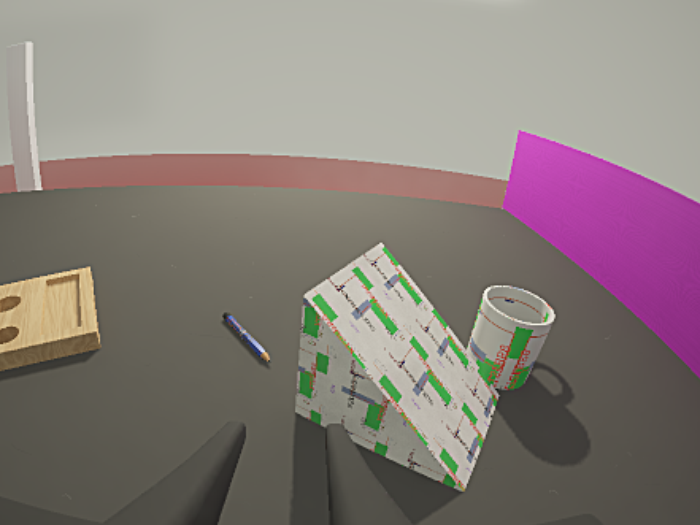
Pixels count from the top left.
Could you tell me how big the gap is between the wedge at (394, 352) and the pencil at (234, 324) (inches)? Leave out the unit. 2.1
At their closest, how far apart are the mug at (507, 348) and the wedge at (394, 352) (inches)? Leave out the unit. 0.3
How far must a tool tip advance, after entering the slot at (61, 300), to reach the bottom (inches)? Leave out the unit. 0.3
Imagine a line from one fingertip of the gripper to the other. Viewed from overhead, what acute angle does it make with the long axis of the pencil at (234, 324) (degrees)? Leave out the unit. 53
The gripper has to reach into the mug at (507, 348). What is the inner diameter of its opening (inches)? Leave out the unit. 2.8
